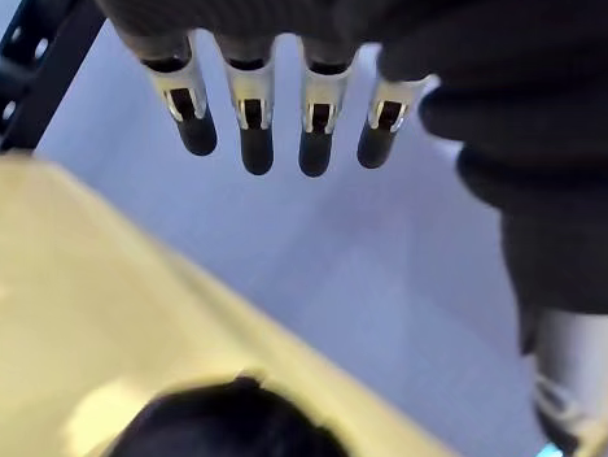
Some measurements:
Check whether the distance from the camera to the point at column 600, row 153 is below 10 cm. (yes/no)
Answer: yes
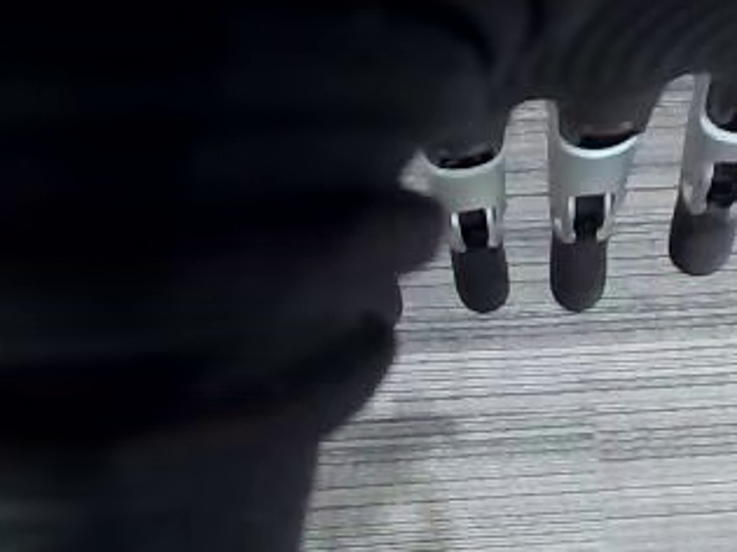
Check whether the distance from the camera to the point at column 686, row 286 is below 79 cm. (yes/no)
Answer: yes
